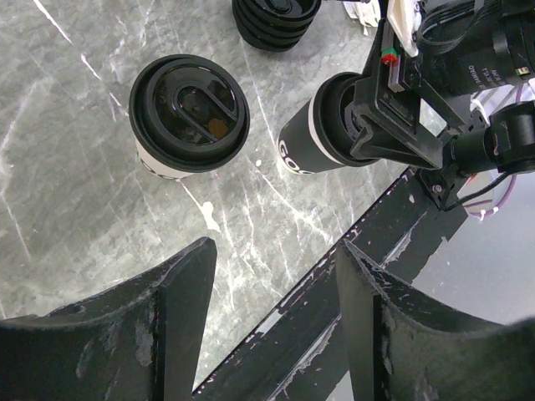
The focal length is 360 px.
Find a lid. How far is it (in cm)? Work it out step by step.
Location: (190, 119)
Edge pixels: (173, 56), (204, 165)
Size in the image = √((204 - 173)² + (165 - 56)²) = 113 px
Actual size ≈ 8.1 cm
Distance = focal length · actual size / size in the image = 360 · 8.1 / 113 = 25.8 cm
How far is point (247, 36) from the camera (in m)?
0.406
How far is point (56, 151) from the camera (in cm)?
32.0
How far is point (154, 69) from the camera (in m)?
0.256
